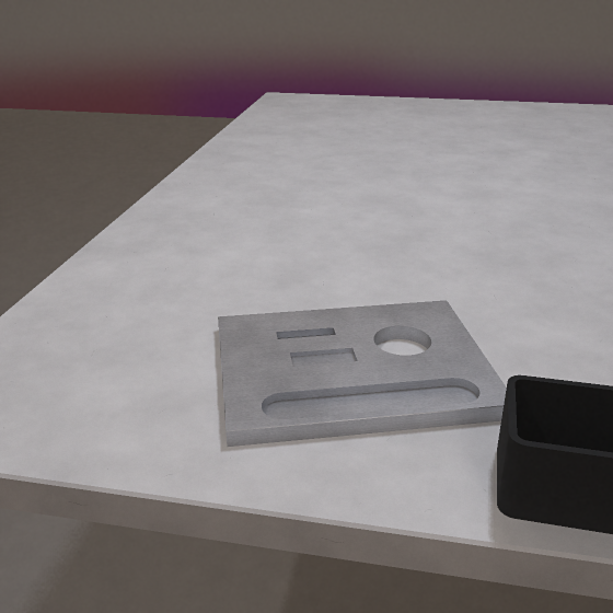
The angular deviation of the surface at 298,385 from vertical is 88 deg.
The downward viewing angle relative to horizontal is 28 deg.
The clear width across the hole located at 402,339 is 4cm.
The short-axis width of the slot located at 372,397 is 3cm.
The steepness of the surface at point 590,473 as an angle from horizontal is 90 deg.
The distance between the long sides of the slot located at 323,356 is 2cm.
